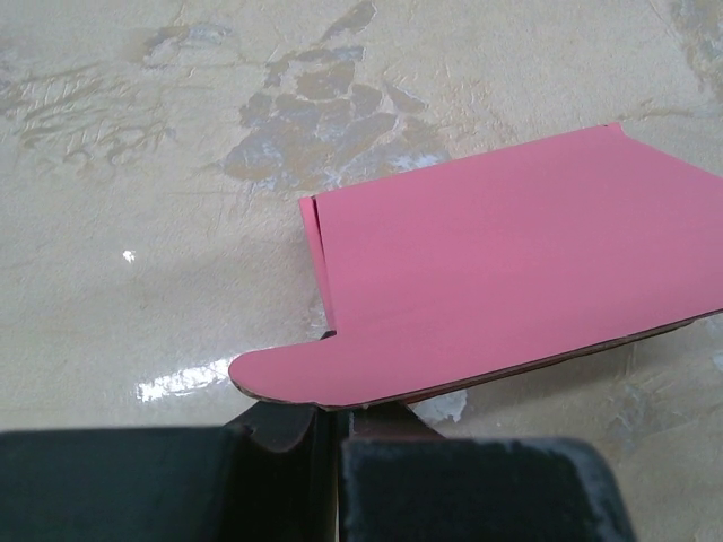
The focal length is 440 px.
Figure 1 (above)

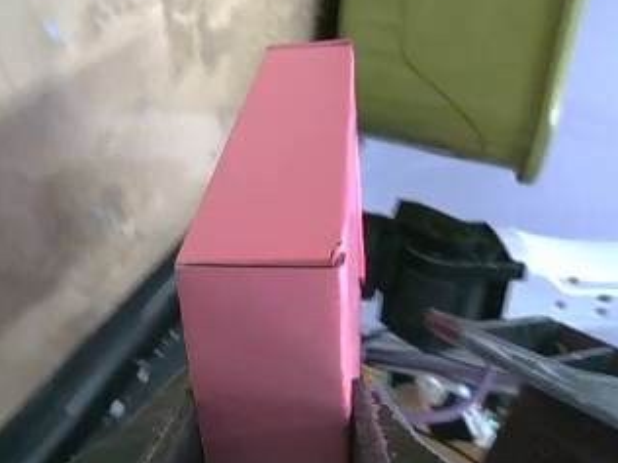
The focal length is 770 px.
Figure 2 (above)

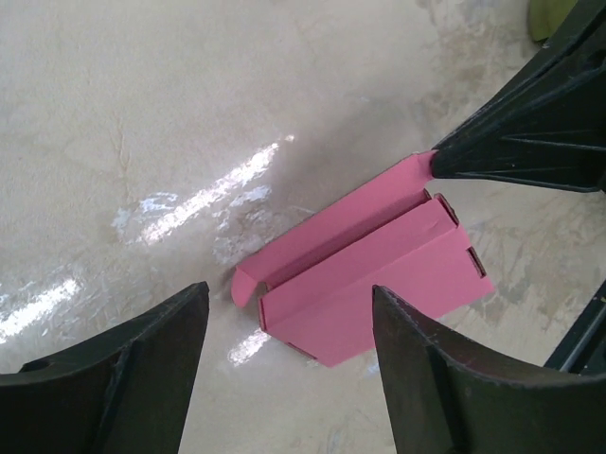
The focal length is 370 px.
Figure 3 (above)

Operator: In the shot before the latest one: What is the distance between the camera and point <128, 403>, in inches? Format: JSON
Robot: {"result_in": 12.3}
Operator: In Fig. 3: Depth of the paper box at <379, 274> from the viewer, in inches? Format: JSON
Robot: {"result_in": 8.0}
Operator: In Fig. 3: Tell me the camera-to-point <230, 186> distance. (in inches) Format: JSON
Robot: {"result_in": 10.7}
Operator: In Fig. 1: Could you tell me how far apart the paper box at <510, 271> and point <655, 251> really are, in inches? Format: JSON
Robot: {"result_in": 1.4}
